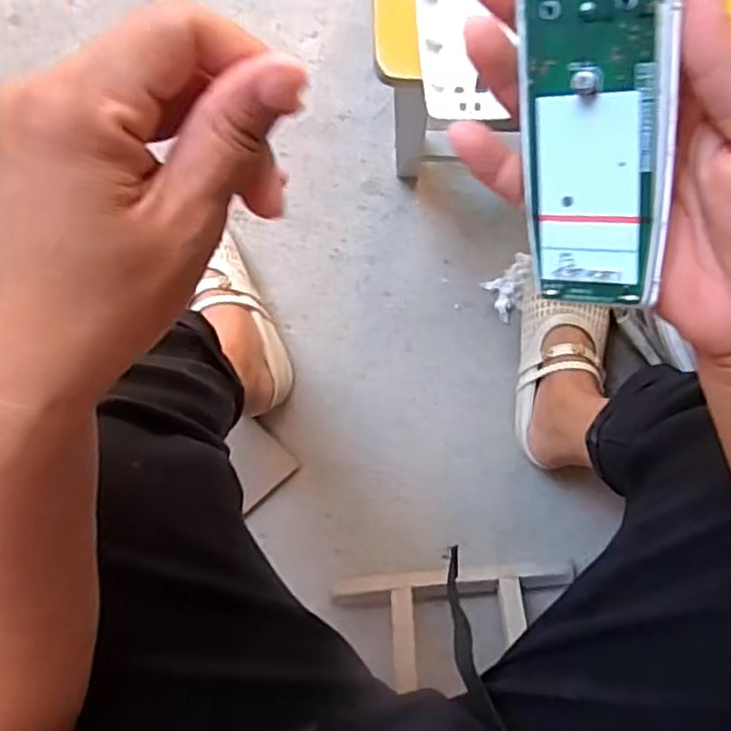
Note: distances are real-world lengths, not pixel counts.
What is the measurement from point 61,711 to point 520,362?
0.578 m

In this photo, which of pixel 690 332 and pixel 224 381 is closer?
pixel 690 332

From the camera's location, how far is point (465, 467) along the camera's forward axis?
32.73 inches

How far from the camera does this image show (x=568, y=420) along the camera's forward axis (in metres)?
0.708

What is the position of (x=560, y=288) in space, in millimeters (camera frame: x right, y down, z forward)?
(69, -27, 236)

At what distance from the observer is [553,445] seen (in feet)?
2.378

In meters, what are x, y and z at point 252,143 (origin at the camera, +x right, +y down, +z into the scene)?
(-0.033, -0.068, 0.220)

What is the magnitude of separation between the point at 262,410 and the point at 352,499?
0.520ft

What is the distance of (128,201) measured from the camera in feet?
0.687

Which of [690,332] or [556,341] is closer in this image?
[690,332]

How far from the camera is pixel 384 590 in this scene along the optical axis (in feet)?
2.710

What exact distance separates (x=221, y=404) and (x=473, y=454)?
14.77 inches

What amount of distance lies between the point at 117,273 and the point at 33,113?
46 mm

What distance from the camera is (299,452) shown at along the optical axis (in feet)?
2.752

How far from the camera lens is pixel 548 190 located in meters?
0.227

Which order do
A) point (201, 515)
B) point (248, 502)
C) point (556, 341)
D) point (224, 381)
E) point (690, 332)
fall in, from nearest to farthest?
point (690, 332) < point (201, 515) < point (224, 381) < point (556, 341) < point (248, 502)

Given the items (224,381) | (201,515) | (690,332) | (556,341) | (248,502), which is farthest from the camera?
(248,502)

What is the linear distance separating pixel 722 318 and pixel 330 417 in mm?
638

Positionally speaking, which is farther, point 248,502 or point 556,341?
point 248,502

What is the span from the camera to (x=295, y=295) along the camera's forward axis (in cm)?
81.6

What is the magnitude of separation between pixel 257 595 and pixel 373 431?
40.2 centimetres

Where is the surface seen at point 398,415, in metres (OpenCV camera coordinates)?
(0.045, 0.059, 0.839)

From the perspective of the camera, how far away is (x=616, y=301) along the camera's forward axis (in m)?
0.226
